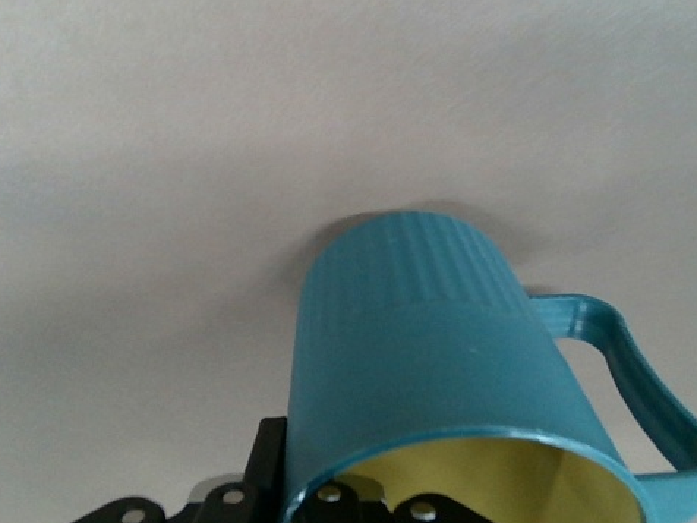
The cup near (447, 372) — depth? Use a full sentence.
From where the picture was taken, the cup near (447, 372) is about 11.7cm away.
How far does pixel (154, 514) lie from the point of view of this shot? Use a full sentence.
Relative to the camera, pixel (154, 514) sits at a depth of 11.0cm.
Can you tell how far pixel (324, 399) is from the camera? Use a full sentence.
Pixel (324, 399) appears at a camera distance of 12.4cm.
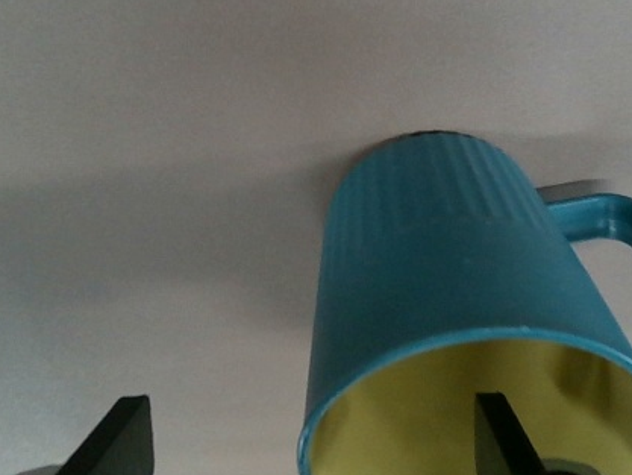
The cup near (479, 352) — depth? Use a full sentence.
From where the picture was taken, the cup near (479, 352) is about 19.2cm away.
How far does pixel (287, 223) lie from the point of view of this shot? Use a full sentence.
Relative to the camera, pixel (287, 223) sits at a depth of 20.8cm.
Can you tell how far pixel (179, 460) is from the camera? Use a full sentence.
Pixel (179, 460) appears at a camera distance of 28.5cm.
